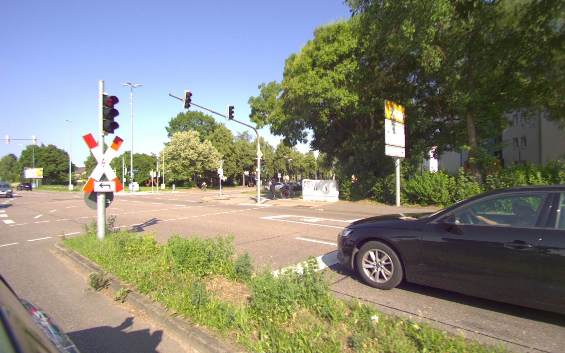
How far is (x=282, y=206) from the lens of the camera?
18.5 m

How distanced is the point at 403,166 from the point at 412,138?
238 cm

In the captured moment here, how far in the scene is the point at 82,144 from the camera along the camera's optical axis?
6.14 m

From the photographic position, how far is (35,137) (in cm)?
3384

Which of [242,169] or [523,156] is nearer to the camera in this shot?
[523,156]

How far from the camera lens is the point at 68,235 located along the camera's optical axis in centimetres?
781

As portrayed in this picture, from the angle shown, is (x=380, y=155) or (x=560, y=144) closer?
(x=380, y=155)

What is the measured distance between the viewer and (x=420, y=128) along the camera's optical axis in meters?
16.9

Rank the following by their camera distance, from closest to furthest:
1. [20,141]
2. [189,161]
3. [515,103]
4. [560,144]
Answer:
[515,103]
[560,144]
[20,141]
[189,161]

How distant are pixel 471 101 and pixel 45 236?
58.7 ft

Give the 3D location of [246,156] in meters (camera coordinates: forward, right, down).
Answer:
(76.76, -8.28, -4.75)

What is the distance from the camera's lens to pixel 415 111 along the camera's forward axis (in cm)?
1821

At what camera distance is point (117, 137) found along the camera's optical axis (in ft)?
21.9

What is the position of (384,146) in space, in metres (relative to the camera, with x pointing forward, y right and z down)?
(17.49, 6.35, -1.66)

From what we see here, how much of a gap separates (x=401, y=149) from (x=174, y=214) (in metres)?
12.5

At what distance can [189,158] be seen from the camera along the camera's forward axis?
5456cm

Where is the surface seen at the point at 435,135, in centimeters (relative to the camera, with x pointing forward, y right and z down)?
(1816, 972, -241)

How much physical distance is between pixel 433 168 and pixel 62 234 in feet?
56.9

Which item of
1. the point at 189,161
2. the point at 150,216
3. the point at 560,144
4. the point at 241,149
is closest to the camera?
the point at 150,216

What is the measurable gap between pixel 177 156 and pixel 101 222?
4788 centimetres

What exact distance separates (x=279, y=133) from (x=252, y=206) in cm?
541

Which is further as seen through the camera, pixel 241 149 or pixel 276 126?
pixel 241 149

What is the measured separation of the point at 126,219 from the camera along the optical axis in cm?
1146
